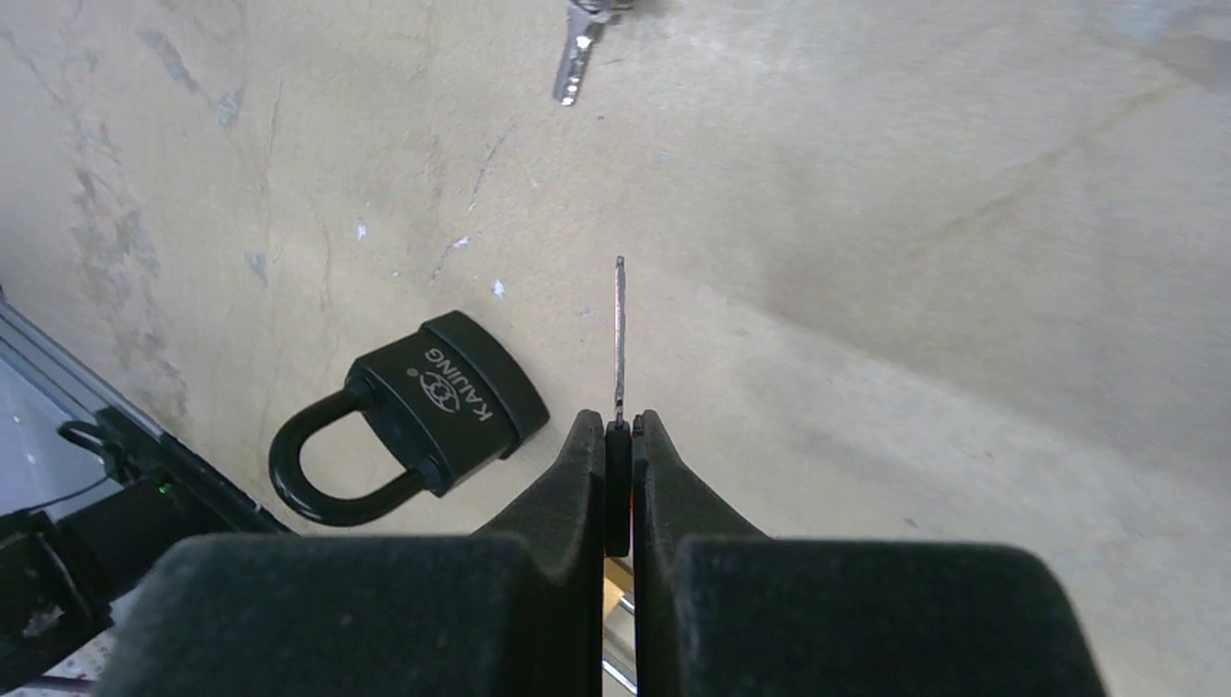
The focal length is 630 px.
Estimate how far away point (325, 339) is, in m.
0.293
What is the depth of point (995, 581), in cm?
3.3
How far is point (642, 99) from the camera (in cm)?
17.3
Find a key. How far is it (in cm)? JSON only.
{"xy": [575, 58], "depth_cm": 17.7}
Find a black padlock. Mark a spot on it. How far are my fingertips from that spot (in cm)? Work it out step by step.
Where the fingertips would meet: pixel (620, 423), depth ≈ 15.0 cm
Black padlock: pixel (442, 392), depth ≈ 21.1 cm
Ahead = object depth - fingertip depth = 21.1 - 15.0 = 6.1 cm
Right of the fingertips ≈ -6.0 cm
Down from the fingertips ≈ -0.4 cm
Distance = √(ahead² + right² + down²) = √(6.1² + (-6.0)² + (-0.4)²) = 8.6 cm
